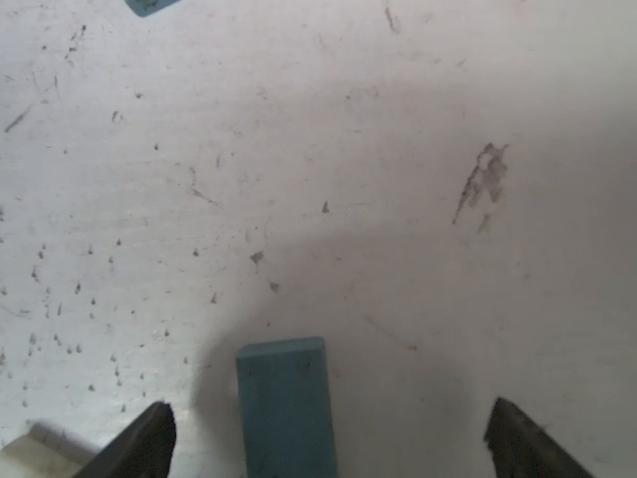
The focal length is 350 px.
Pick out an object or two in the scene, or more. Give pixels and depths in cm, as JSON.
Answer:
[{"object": "blue eraser", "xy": [287, 430], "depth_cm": 9.9}]

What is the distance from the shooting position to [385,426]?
0.353ft

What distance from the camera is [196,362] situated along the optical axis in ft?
0.36

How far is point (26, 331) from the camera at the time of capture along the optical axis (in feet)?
0.37

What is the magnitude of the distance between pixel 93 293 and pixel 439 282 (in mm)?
106

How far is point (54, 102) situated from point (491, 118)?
13.7 cm

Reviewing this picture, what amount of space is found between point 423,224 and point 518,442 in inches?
2.19

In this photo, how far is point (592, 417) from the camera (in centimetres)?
10.4

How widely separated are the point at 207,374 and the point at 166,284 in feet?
0.09

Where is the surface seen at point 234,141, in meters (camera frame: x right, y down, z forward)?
(-0.026, -0.028, 0.109)

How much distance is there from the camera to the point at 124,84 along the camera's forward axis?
0.11m

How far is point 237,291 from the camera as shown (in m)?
0.11

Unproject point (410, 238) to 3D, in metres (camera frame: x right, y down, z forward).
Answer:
(0.028, 0.000, 0.107)

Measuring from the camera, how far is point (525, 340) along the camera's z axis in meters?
0.10

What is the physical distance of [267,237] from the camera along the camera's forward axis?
0.11 metres
